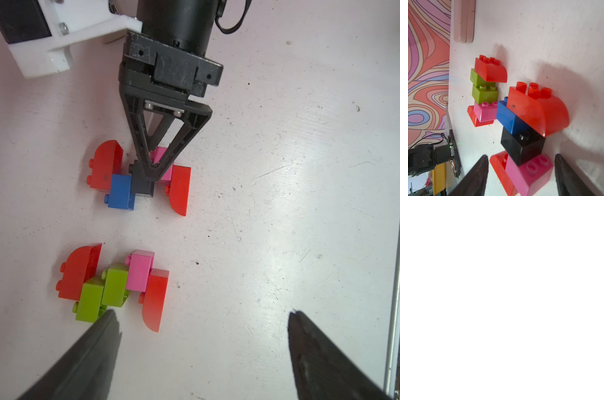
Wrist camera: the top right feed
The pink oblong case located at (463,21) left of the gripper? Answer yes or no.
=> yes
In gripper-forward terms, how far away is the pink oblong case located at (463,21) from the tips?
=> 22.8 centimeters
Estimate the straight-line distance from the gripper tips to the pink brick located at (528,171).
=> 0.9 centimeters
